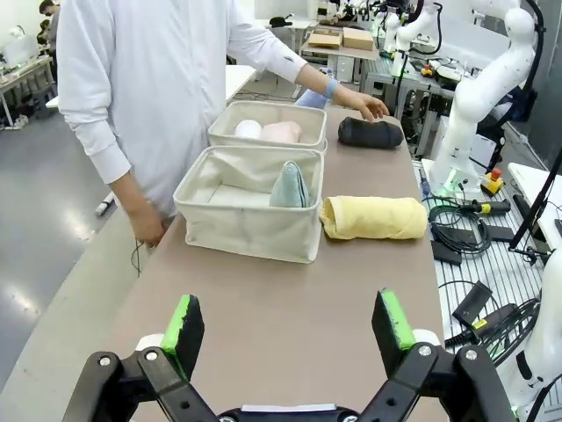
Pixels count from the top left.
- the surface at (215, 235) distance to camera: 62.6 cm
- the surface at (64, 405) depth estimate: 102.9 cm
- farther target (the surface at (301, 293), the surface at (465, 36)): the surface at (465, 36)
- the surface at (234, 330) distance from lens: 51.7 cm
